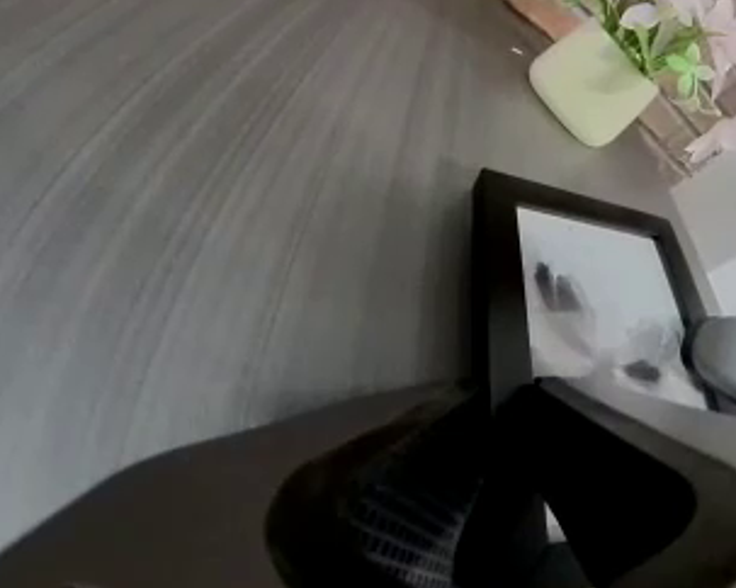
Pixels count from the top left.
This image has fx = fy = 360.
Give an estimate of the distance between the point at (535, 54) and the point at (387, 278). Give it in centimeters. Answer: About 33.0 centimeters apart.
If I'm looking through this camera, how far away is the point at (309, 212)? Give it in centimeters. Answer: About 11.8 centimeters from the camera.
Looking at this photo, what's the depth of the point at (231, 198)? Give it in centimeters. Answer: 10.8 centimeters.
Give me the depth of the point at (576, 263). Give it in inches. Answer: It's roughly 5.1 inches from the lens.
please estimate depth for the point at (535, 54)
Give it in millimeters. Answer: Depth: 290 millimeters.
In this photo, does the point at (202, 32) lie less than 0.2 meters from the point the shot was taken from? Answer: Yes
